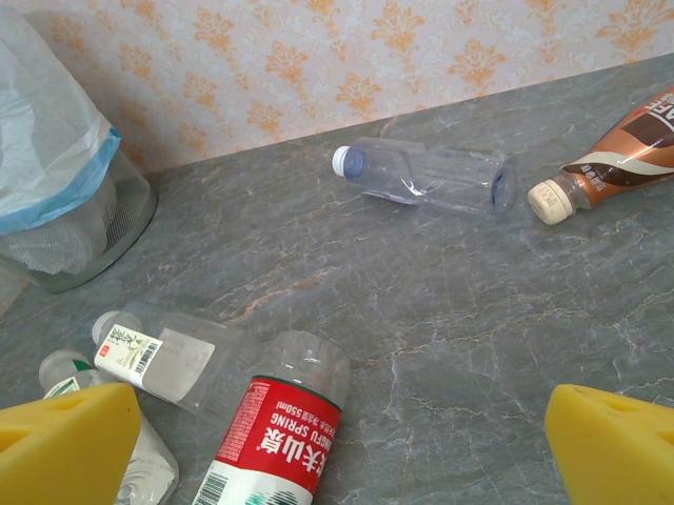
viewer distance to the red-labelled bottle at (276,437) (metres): 0.24
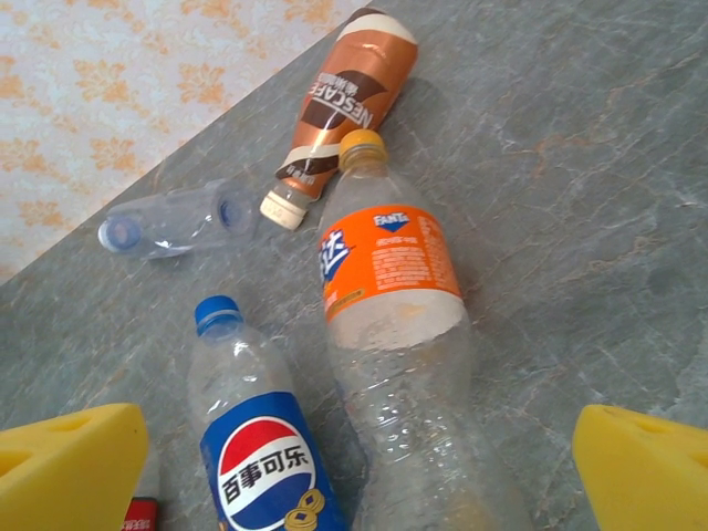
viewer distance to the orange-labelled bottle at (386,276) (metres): 0.20
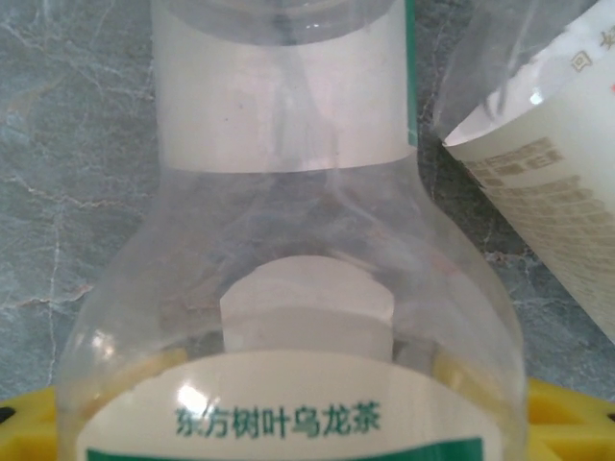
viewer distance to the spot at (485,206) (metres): 0.10
